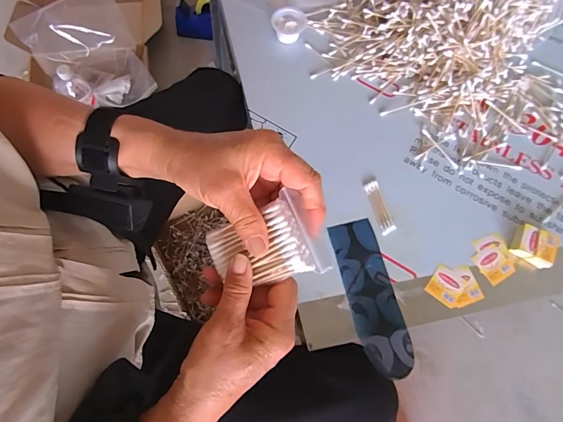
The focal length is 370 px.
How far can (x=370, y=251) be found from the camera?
49.6cm

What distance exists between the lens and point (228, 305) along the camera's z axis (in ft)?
0.860

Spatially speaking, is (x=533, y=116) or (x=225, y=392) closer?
(x=225, y=392)

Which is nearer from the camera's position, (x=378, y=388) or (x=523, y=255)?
(x=378, y=388)

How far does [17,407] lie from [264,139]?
219mm

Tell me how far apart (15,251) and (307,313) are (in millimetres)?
335

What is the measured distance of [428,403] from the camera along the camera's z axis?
2.875 feet

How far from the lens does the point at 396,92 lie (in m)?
0.578

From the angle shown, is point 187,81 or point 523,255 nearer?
point 523,255

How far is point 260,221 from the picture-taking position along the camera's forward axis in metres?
0.263

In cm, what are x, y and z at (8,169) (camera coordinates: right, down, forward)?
(-17.8, -2.7, 22.4)

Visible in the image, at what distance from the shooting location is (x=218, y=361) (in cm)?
24.6

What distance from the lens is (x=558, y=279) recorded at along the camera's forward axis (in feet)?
1.672

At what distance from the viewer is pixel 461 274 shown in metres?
0.497

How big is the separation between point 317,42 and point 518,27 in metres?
0.285

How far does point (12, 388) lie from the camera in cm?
19.0

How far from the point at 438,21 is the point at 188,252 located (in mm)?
659

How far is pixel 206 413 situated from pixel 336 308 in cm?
24.9

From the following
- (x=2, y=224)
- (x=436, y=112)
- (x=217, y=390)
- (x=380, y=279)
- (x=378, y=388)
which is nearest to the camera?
(x=2, y=224)

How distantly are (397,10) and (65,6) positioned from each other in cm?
93.2

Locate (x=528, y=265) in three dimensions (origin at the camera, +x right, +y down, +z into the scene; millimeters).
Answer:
(323, 72, 517)

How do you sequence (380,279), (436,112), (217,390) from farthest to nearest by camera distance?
(436,112), (380,279), (217,390)

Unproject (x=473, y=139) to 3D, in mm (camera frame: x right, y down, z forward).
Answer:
(277, -103, 562)
